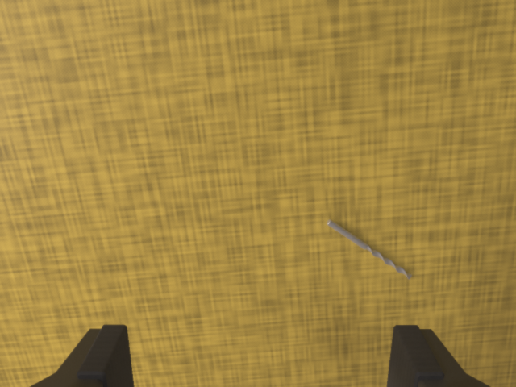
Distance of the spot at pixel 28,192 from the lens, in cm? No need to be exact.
21
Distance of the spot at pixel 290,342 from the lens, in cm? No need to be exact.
24
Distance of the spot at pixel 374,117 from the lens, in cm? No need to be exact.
20
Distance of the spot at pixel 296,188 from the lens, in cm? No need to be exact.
21
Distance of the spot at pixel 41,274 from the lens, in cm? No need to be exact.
22
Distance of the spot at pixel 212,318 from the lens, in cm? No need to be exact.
23
